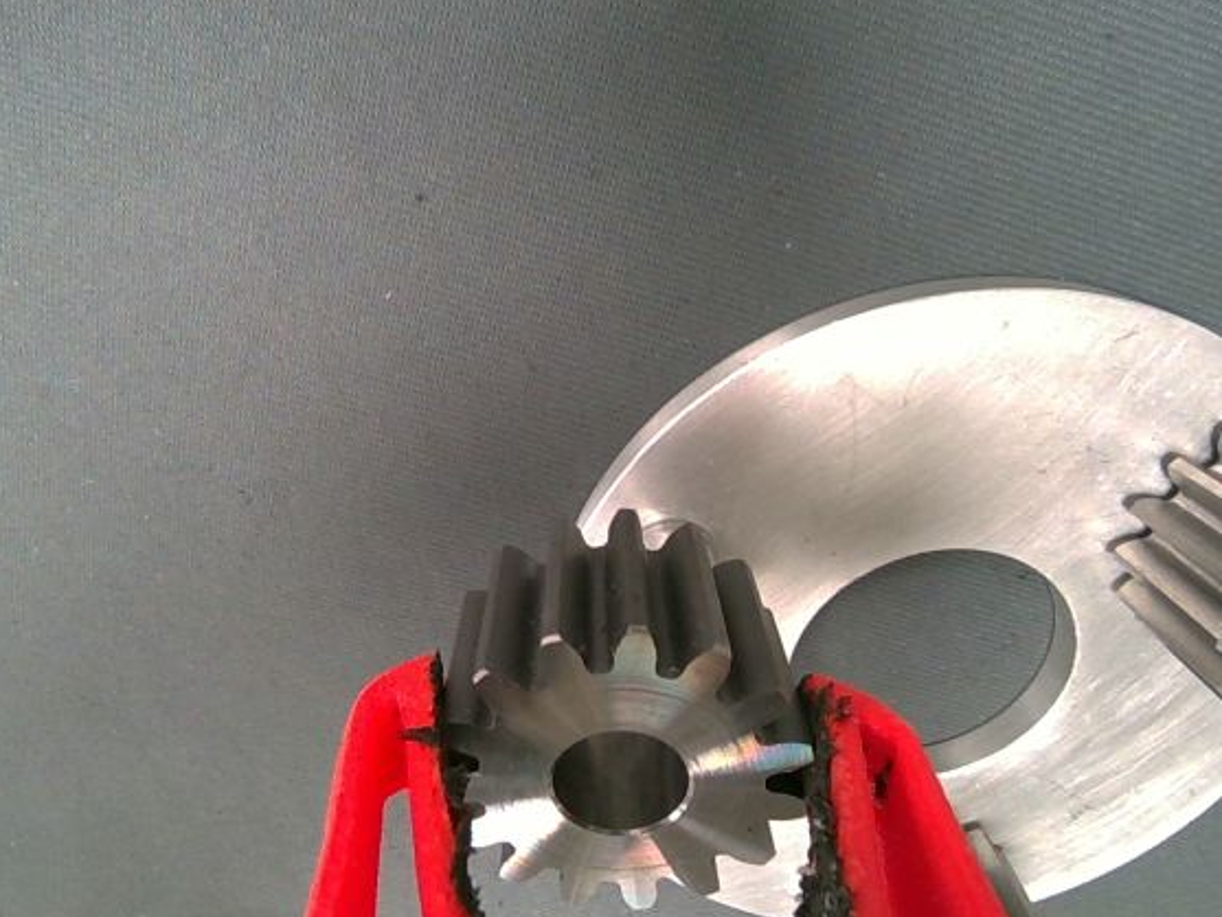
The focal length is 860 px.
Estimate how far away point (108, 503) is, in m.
0.15
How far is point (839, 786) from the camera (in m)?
0.08
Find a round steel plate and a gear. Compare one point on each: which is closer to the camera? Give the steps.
Round steel plate: pixel (946, 415), depth ~ 13.4 cm
Gear: pixel (624, 711), depth ~ 8.4 cm
Compare the depths: 8.4 < 13.4
Answer: gear
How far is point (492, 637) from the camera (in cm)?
8.7
